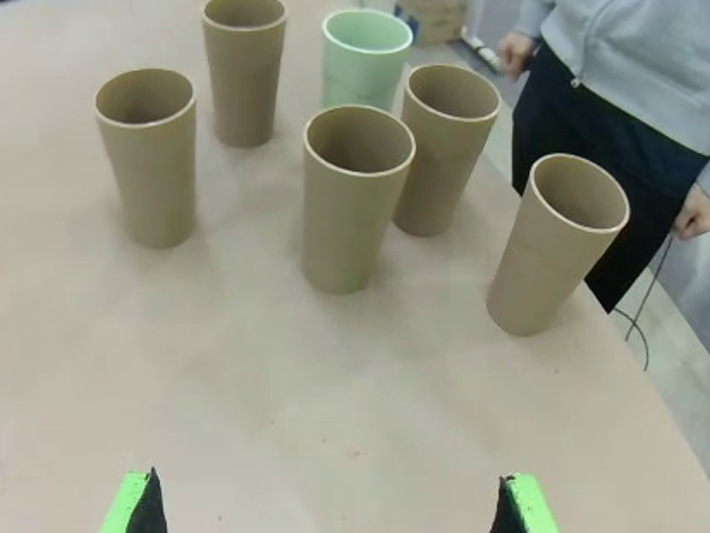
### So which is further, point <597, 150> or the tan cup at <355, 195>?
Point <597, 150>.

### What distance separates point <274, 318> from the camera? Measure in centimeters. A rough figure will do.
About 55 cm.

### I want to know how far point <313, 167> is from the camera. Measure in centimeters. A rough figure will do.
That's 47 cm.

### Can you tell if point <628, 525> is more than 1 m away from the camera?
No.

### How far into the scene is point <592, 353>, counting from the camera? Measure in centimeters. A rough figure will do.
Roughly 58 cm.

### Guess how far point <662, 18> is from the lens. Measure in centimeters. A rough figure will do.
Estimated at 70 cm.

